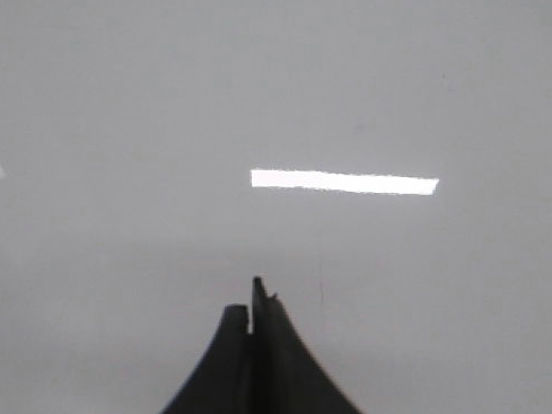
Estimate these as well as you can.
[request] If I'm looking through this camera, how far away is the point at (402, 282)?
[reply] ~12.4 in
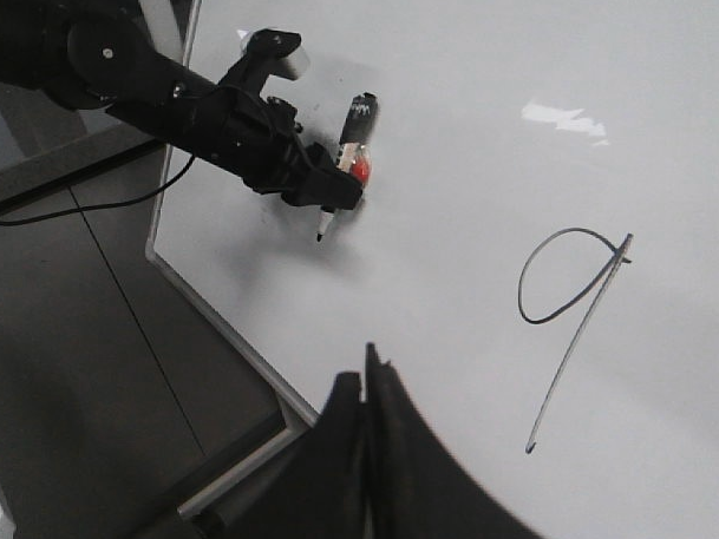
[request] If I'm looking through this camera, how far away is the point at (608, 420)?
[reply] ~14.8 in
